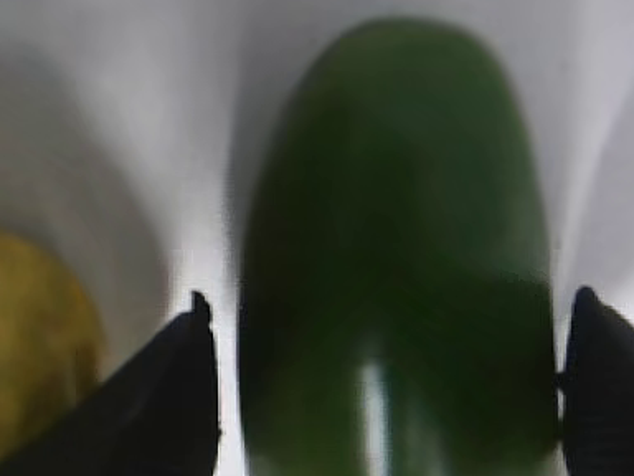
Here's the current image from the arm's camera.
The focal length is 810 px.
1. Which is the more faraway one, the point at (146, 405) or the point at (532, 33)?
point at (532, 33)
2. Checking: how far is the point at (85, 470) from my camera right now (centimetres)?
8.2
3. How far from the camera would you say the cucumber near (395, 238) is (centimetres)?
10.8
